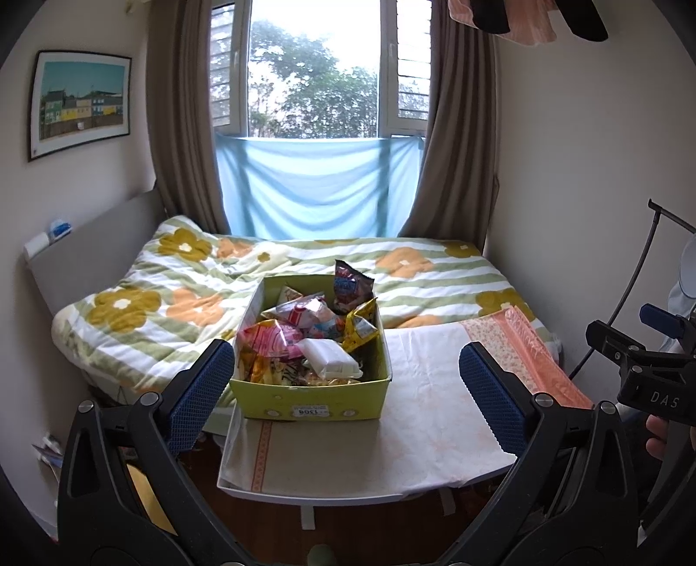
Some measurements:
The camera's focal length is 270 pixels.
Distance between the spot at x=498, y=243 and the spot at x=553, y=146 please
I need it in m. Return JSON.

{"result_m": 0.70}

If I drew a straight line from the spot at x=231, y=134 to the spot at x=312, y=221, how long would it be, in m? Return JSON.

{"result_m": 0.81}

Depth to the spot at x=460, y=99, please. I need it in m. Return JSON.

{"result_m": 1.23}

How far apart are the spot at x=174, y=115 and the spot at x=386, y=120 in real space, point to point, in m? Return JSON.

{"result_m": 1.32}

Estimate the distance from the camera to the spot at x=386, y=120. I need it in m. Return JSON.

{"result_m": 1.51}

I'd like the distance from the camera to the spot at x=174, y=115. I need it in m. Return JSON.

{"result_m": 1.15}

Check whether the distance from the camera to the spot at x=553, y=146 exceeds 2 m. Return JSON.

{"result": false}

Report the depth value at the spot at x=231, y=134. I need it in m. Return JSON.

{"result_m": 1.45}

